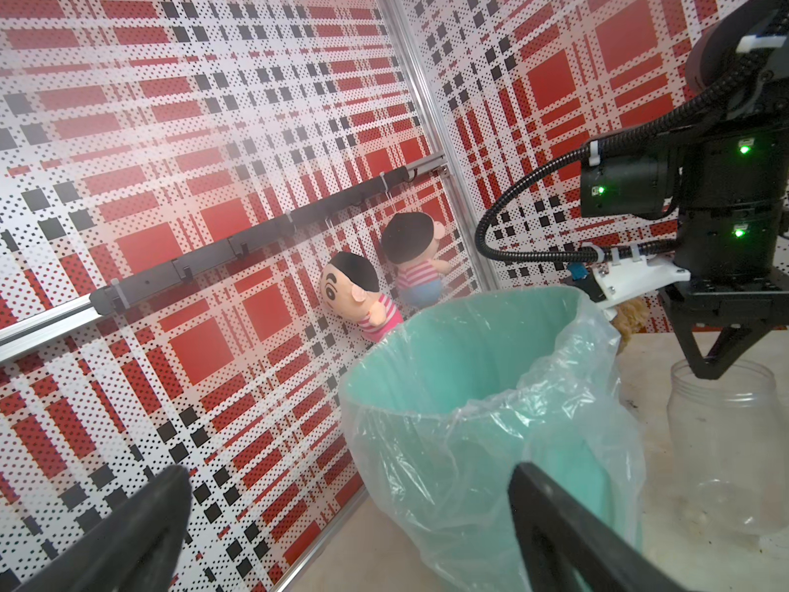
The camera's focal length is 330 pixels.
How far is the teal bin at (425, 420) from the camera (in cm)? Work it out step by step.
Actual size ≈ 21.4 cm
Edges: (359, 471), (630, 416)
Size in pixels = sqrt((630 - 359)^2 + (471 - 416)^2) = 277 px
Distance from the camera = focal length * actual size / size in pixels = 330 * 21.4 / 277 = 25.5 cm
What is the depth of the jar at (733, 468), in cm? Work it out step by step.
Actual size ≈ 15.0 cm
Edges: (724, 373), (740, 531)
Size in pixels = sqrt((740 - 724)^2 + (531 - 373)^2) = 159 px
Distance from the camera = focal length * actual size / size in pixels = 330 * 15.0 / 159 = 31.1 cm
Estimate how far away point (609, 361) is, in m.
0.237
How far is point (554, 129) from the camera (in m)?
0.664
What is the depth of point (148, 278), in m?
0.422
